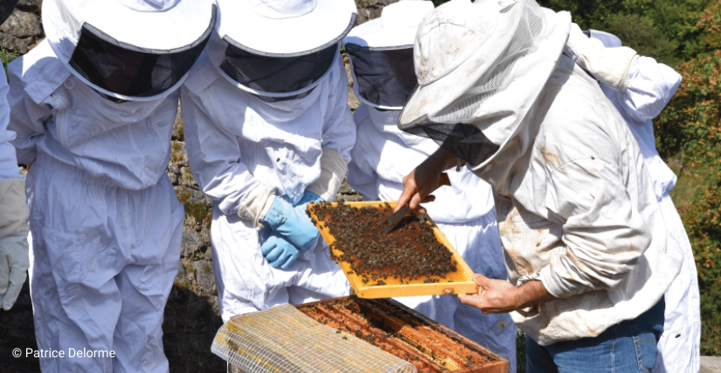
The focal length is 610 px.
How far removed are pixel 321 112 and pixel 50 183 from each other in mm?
1602

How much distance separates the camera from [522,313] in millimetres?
2518

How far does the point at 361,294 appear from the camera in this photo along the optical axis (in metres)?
2.44

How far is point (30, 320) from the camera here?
4867 mm

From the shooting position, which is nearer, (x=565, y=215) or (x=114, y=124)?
(x=565, y=215)

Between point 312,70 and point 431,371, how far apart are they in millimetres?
1897

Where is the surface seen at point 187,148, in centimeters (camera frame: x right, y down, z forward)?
(-104, -23, 368)

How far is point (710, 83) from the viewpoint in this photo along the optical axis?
656 cm

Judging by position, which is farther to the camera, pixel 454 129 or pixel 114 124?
pixel 114 124

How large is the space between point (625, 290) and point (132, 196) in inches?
107

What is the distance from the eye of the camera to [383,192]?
4.34 m

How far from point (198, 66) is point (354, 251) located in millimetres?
1512

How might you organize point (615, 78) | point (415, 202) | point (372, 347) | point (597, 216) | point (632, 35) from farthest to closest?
point (632, 35), point (615, 78), point (415, 202), point (372, 347), point (597, 216)

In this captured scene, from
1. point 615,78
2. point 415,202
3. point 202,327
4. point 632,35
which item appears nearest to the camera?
point 415,202

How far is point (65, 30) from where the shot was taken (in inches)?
117

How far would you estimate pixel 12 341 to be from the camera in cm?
478

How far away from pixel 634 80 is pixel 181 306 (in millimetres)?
4026

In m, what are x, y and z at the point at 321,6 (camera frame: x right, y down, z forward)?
(-0.24, -1.08, 3.65)

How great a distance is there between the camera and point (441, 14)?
212 cm

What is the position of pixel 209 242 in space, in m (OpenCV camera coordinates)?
(-1.44, 0.54, 5.82)

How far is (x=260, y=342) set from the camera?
8.00 ft

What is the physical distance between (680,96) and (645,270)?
5.71 meters
